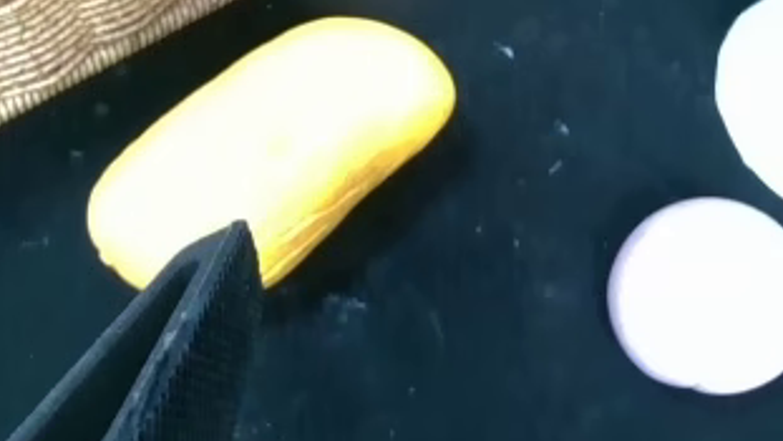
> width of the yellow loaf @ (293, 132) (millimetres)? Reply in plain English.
The span of the yellow loaf @ (293, 132) from edge to edge is 56 mm.
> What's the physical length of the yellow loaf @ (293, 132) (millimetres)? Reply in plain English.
Taking its longest dimension, the yellow loaf @ (293, 132) measures about 112 mm.
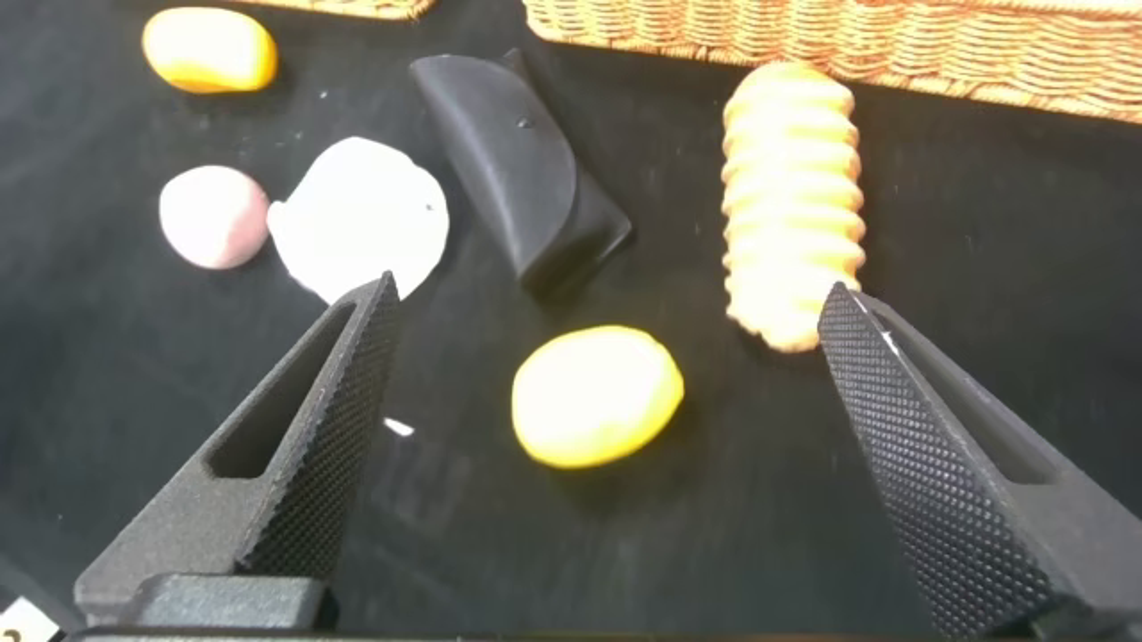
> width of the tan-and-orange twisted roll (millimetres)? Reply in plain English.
The span of the tan-and-orange twisted roll from edge to edge is 62 mm.
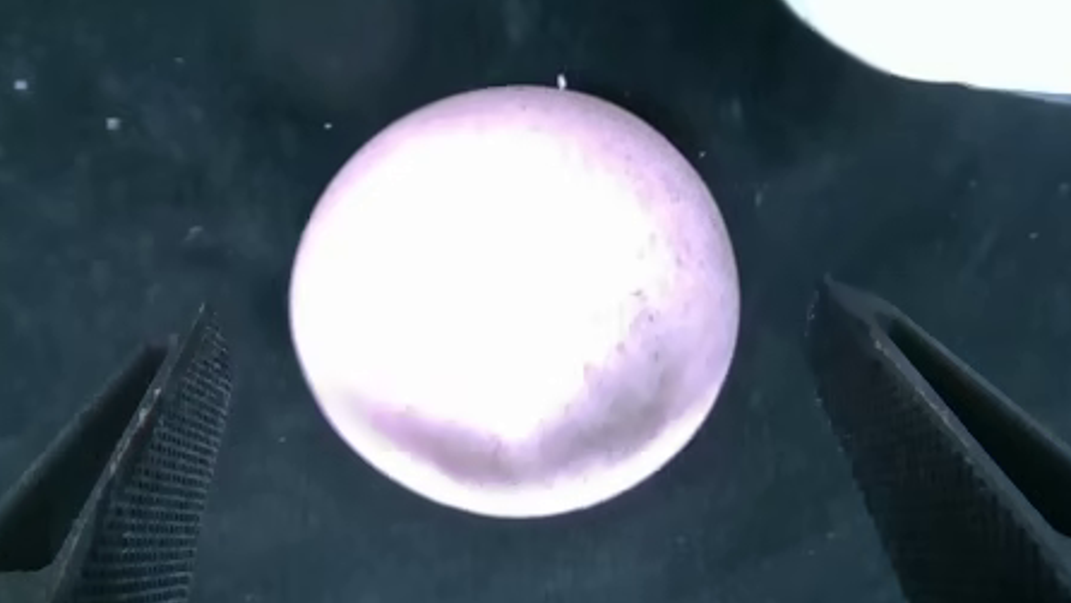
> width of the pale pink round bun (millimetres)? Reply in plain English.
The span of the pale pink round bun from edge to edge is 64 mm.
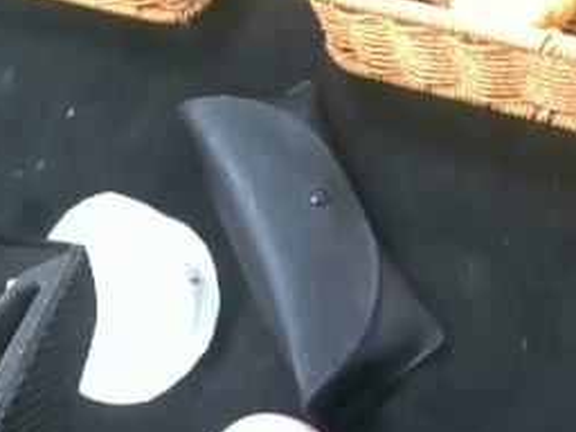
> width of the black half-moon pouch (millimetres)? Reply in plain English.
The span of the black half-moon pouch from edge to edge is 62 mm.
